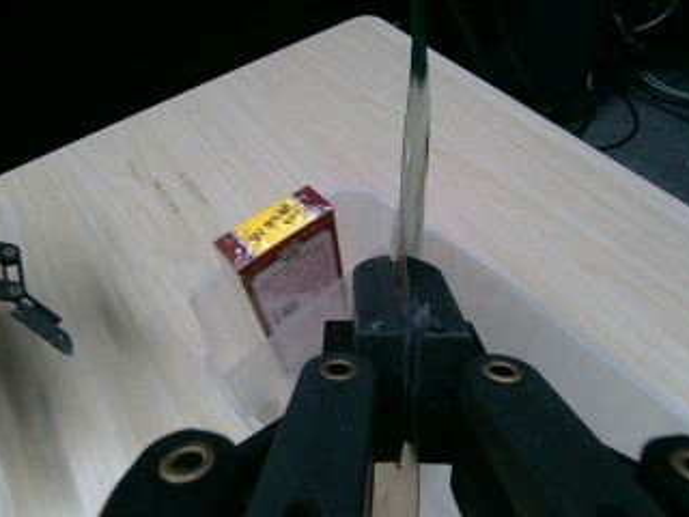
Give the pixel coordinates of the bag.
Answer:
(414, 151)

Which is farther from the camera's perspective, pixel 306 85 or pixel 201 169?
pixel 306 85

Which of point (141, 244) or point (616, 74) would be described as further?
point (616, 74)

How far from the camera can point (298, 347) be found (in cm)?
29.6

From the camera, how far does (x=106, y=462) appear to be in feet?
0.966

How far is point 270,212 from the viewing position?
24.1cm

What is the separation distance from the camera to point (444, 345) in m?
0.074

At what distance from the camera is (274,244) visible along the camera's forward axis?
0.228 meters

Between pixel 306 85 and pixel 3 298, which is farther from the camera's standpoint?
pixel 306 85

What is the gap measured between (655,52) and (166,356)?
1.674 metres

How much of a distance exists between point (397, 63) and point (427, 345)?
1.686 ft

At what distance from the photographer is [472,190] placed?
407 mm

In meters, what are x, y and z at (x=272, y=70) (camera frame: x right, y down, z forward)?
(-0.083, -0.217, 0.537)

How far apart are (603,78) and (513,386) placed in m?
1.604

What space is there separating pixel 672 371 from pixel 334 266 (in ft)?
0.765

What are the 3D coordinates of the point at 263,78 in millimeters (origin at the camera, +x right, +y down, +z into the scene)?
(-91, -203, 529)

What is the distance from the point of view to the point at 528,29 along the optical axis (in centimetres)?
129.1

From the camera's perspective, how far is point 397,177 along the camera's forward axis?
0.423 metres
